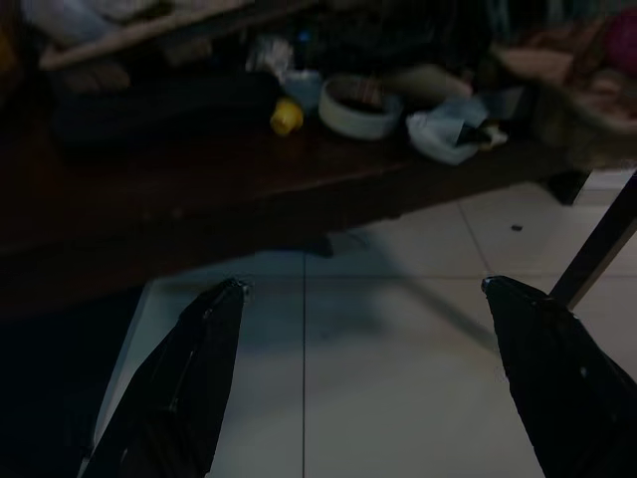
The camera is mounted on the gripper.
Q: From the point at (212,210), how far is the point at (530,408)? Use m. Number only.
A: 0.295
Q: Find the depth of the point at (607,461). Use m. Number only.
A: 0.069
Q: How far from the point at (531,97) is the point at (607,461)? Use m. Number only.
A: 0.420
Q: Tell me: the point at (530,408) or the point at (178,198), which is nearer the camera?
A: point at (530,408)
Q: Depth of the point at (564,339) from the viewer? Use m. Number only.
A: 0.079
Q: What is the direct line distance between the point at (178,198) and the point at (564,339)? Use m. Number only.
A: 0.317
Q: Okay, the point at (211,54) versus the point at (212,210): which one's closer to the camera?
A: point at (212,210)
